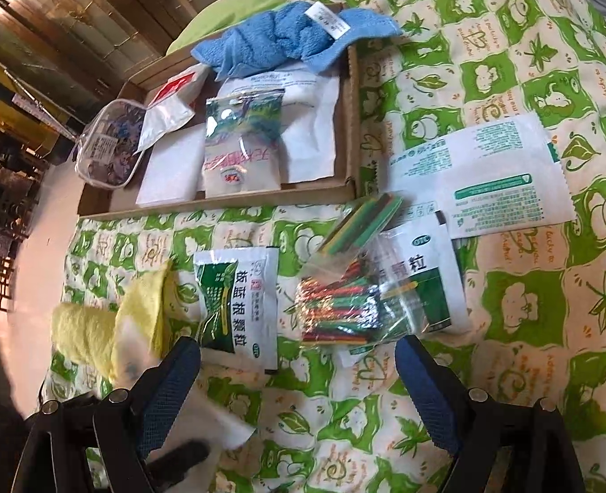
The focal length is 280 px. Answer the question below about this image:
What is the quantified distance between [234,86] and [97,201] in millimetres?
206

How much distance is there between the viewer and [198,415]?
120 mm

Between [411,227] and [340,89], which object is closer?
[411,227]

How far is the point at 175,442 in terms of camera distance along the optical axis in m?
0.110

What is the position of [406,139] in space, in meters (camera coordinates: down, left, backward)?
(-0.072, -0.070, -0.168)

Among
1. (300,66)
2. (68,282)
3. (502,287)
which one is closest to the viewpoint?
(502,287)

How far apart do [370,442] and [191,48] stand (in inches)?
15.55

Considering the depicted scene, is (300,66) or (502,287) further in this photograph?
(300,66)

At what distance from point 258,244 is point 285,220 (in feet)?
0.080

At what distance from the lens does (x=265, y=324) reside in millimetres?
170

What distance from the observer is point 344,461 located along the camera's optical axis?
0.412 ft

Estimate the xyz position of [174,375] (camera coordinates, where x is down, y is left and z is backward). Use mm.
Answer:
(45, 46, -83)

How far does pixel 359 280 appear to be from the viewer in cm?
14.2

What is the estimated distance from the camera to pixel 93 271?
23.9 cm

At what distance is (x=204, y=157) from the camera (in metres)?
0.211

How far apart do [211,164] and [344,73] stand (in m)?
0.131

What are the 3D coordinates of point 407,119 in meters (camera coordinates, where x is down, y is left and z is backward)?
(-0.090, -0.073, -0.170)

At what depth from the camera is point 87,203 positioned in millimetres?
245

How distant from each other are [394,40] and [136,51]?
1578 mm

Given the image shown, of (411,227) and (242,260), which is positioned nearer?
(411,227)

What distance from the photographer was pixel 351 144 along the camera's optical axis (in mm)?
152

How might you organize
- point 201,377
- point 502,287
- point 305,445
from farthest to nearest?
point 201,377 > point 305,445 > point 502,287

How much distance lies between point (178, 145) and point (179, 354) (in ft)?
0.641
